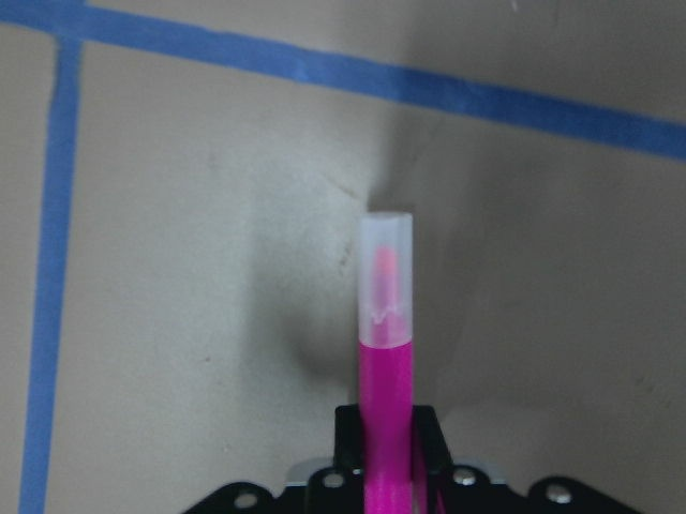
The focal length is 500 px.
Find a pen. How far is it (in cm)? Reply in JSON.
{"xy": [384, 288], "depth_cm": 13.8}
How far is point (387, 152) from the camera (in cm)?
15.3
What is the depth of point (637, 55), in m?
0.144
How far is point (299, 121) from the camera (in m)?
0.152
